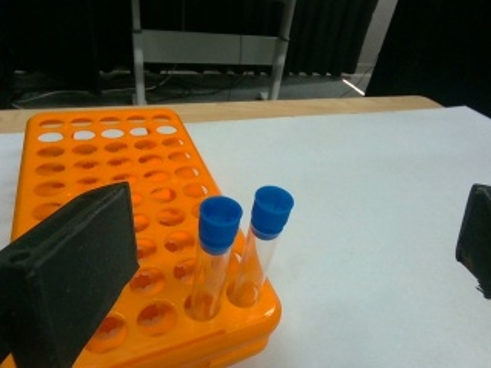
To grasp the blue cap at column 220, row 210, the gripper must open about 14 millimeters.
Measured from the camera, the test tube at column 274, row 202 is 139 millimeters away.
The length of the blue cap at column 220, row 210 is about 23 millimeters.
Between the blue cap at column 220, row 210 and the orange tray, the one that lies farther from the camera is the orange tray.
